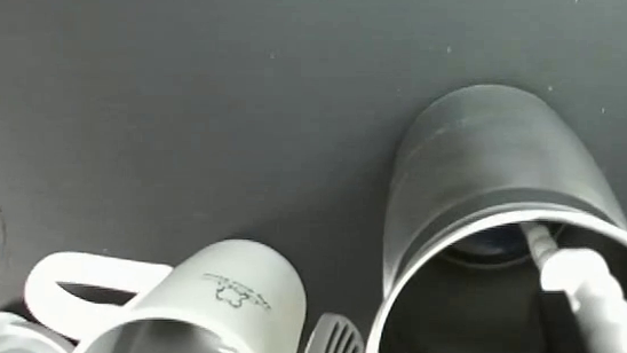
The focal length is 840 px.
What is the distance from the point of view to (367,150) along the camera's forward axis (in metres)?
0.435

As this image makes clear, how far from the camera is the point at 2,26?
0.448m

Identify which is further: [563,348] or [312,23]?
[312,23]

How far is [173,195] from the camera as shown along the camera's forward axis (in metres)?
0.455

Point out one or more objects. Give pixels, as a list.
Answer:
- bottle [493,142]

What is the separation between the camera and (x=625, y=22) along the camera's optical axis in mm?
402

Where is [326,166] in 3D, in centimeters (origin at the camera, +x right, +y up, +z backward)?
(0.8, 0.5, -43.9)

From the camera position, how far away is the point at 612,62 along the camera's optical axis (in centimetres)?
40.6

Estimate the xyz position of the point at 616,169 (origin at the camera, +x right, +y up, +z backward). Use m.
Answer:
(0.155, 0.005, -0.417)

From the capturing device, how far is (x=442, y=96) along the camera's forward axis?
423mm

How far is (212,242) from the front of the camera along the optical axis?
0.458 metres

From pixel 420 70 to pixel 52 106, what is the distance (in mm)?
186

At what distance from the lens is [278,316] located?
15.19 inches

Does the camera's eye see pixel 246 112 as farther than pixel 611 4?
Yes

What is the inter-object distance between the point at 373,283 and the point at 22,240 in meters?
0.186

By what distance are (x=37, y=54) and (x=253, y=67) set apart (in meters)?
0.106

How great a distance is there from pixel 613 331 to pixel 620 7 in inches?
11.75
